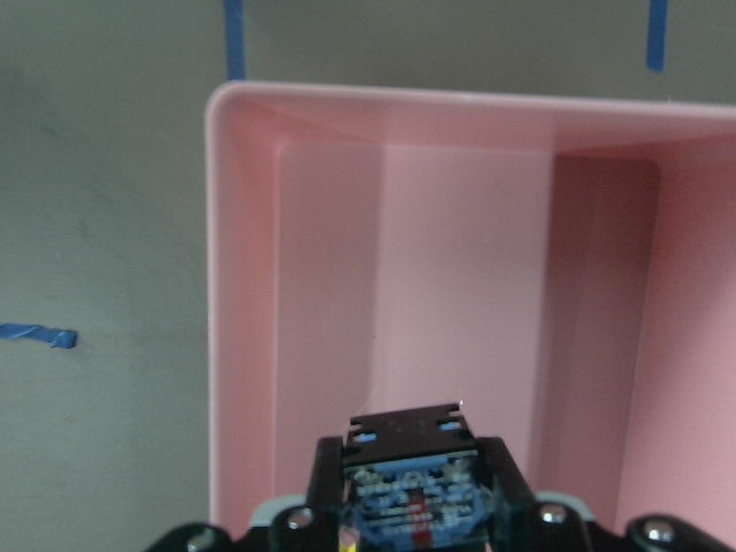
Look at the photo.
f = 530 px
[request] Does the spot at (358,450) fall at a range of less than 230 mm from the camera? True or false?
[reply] True.
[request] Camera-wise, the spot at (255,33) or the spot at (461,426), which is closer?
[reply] The spot at (461,426).
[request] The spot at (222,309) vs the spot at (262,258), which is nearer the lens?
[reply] The spot at (222,309).
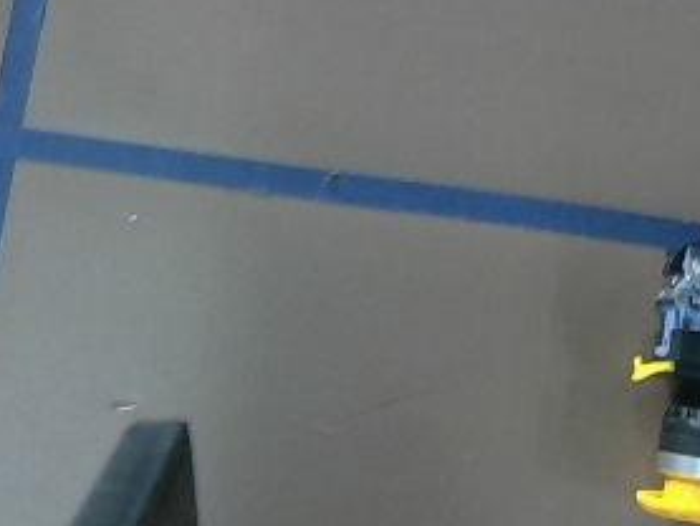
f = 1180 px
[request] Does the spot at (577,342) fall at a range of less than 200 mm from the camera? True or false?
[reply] False.
